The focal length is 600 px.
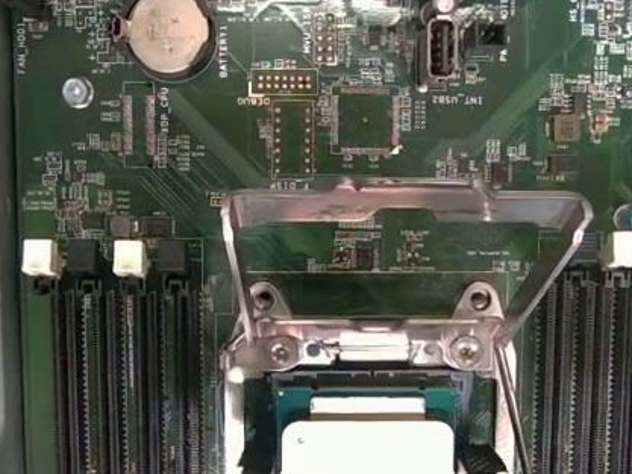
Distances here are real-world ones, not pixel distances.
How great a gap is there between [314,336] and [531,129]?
0.077 meters

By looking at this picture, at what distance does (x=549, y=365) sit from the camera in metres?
0.156

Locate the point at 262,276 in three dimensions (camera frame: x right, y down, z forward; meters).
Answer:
(-0.014, 0.010, 0.156)

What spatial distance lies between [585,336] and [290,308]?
77 millimetres

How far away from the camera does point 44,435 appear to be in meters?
0.157

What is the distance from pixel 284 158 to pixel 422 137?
1.41 inches

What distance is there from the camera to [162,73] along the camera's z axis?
5.78 inches

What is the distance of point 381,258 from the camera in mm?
156

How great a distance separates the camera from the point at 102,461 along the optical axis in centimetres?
15.7

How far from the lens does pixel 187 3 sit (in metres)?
0.146

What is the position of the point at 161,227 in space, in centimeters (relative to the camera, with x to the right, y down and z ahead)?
(-4.0, -0.2, 15.5)

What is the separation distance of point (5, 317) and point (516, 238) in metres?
0.132

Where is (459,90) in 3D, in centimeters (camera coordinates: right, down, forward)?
(3.7, -3.8, 15.3)

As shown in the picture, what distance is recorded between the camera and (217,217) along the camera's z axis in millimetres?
155

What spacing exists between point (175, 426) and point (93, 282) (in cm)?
4.4

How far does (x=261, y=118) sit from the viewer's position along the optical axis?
0.153m

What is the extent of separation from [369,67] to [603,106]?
62mm

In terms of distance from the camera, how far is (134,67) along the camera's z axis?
152 mm
